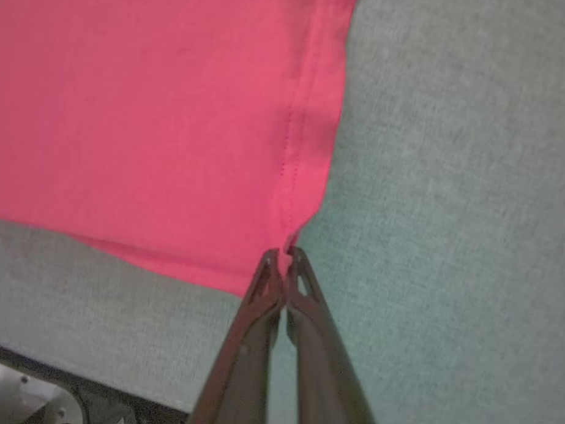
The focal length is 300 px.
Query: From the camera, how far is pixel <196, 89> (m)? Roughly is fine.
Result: roughly 0.14 metres
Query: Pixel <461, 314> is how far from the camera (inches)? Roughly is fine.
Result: roughly 6 inches
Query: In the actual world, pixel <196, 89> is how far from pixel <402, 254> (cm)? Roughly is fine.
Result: roughly 12 centimetres
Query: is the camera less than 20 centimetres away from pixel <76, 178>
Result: yes
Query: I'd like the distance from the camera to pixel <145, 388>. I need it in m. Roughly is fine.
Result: roughly 0.15 metres
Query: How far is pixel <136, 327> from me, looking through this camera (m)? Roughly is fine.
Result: roughly 0.15 metres
